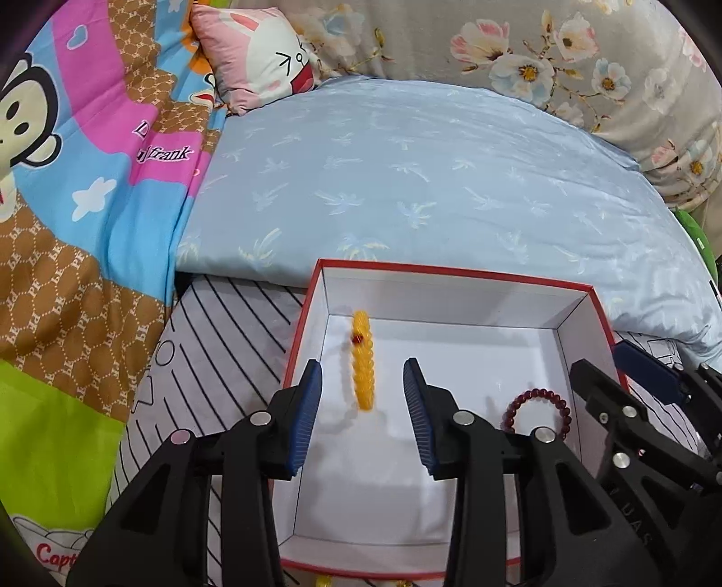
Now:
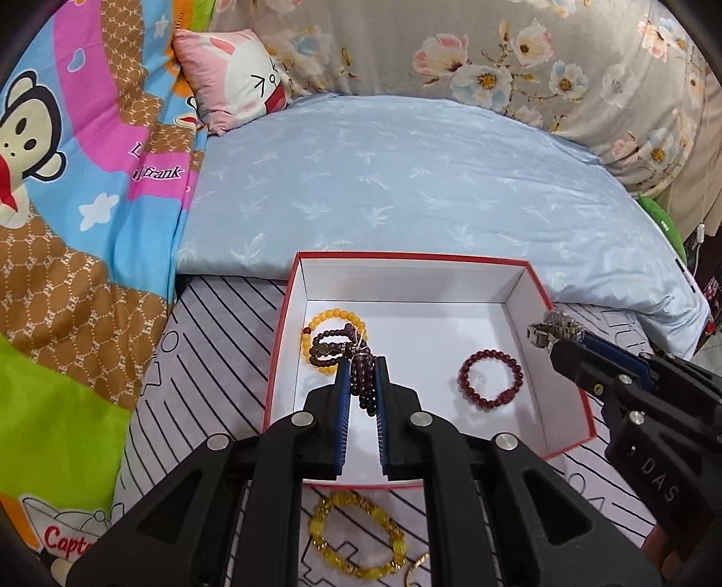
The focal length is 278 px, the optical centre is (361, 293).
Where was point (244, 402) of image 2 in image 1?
hidden
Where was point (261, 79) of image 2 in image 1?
[286, 57]
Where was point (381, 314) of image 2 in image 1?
[417, 338]
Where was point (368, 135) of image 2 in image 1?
[404, 120]
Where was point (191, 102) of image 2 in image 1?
[209, 79]
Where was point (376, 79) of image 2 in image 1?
[411, 62]
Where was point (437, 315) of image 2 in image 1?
[482, 342]
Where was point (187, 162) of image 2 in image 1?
[198, 142]
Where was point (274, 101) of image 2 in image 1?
[301, 82]
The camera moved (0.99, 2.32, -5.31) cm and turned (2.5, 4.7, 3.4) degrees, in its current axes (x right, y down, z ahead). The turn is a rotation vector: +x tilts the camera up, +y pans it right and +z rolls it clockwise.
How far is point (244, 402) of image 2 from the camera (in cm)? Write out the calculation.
Match in image 1: hidden, so can't triangulate
Estimated depth ≈ 20.6 cm
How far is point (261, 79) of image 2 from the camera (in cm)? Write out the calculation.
Match in image 1: (286, 57)
Lens distortion: too large to triangulate
Estimated depth ≈ 56.9 cm
